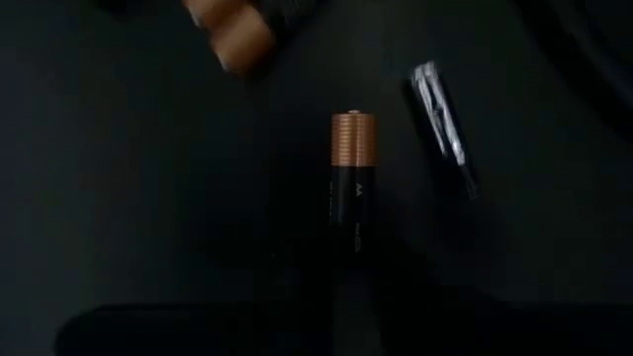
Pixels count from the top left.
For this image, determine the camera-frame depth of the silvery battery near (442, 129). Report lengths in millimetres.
97

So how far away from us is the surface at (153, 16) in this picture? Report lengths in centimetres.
9.8

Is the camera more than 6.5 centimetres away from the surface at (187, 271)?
yes

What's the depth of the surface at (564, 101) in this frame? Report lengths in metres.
0.100

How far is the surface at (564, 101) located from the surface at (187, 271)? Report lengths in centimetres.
13.4

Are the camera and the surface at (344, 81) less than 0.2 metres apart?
yes

